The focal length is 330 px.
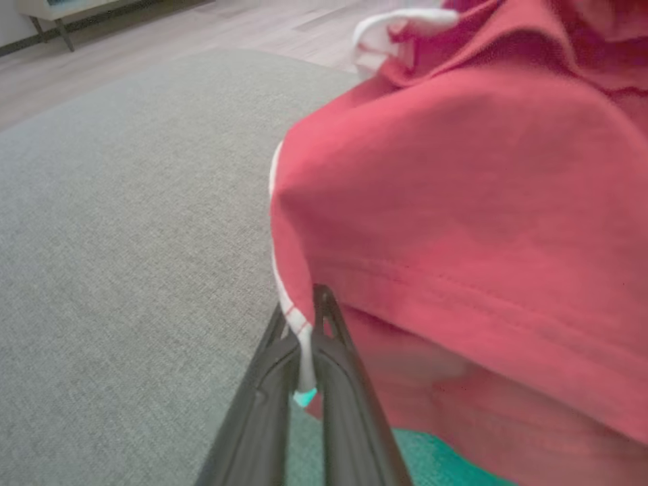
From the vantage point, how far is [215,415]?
113 mm

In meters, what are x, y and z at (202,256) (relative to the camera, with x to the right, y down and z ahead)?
(-0.061, 0.007, 0.164)

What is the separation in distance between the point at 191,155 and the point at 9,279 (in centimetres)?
12.8

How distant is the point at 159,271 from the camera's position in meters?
0.159

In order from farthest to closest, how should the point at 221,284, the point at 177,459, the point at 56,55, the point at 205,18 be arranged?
the point at 205,18
the point at 56,55
the point at 221,284
the point at 177,459

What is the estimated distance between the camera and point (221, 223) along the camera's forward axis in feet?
0.586

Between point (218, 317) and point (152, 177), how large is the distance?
12.3cm

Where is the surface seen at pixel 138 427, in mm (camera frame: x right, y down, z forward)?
(-69, 68, 113)

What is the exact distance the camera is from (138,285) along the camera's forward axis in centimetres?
15.4

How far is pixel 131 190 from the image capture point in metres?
0.204

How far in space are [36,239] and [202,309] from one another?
0.406ft

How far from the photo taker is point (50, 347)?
13.6cm

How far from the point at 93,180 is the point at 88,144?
0.187ft

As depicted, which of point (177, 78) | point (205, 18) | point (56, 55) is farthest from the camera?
point (205, 18)

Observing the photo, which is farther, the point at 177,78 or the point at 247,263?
the point at 177,78

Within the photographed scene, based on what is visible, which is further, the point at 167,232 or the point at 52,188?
the point at 52,188

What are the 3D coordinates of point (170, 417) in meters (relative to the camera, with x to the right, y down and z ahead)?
(-0.057, 0.064, 0.114)

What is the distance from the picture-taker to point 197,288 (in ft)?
0.494

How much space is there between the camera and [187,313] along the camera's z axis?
142 millimetres

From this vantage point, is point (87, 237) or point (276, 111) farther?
point (276, 111)

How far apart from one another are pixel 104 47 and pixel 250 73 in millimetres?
1714

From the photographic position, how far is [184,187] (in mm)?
202

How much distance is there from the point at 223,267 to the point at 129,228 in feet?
0.222
